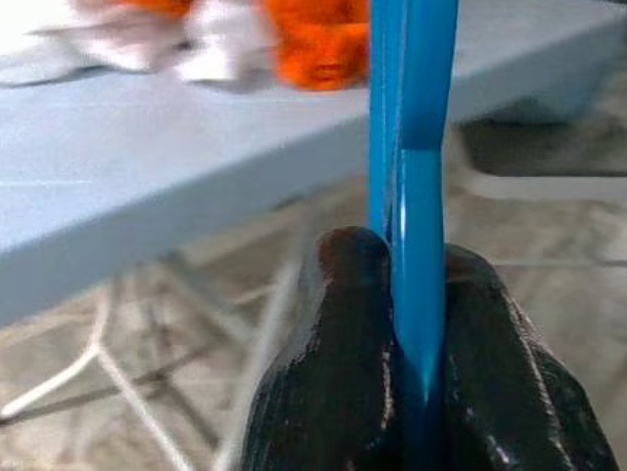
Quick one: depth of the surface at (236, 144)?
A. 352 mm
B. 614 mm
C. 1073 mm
A.

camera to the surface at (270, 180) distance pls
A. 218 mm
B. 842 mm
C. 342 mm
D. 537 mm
C.

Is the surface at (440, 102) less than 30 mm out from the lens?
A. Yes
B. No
B.

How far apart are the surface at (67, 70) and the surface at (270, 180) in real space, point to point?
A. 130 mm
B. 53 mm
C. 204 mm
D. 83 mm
C.

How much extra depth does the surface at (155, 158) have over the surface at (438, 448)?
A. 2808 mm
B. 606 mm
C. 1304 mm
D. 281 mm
D.

